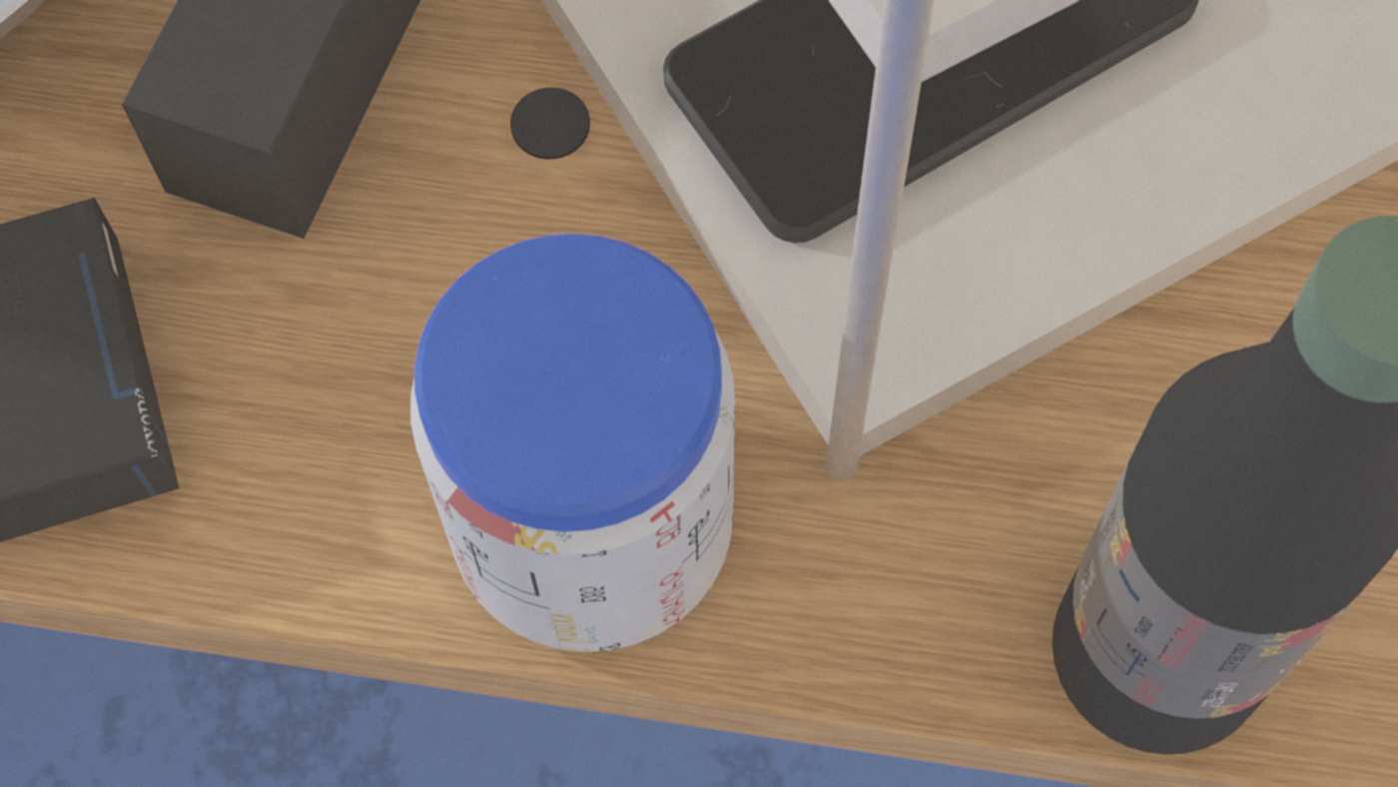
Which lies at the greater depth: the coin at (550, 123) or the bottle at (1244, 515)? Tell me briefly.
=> The coin is farther.
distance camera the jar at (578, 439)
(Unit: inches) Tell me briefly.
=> 20.2 in, roughly.
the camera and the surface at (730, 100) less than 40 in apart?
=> Yes.
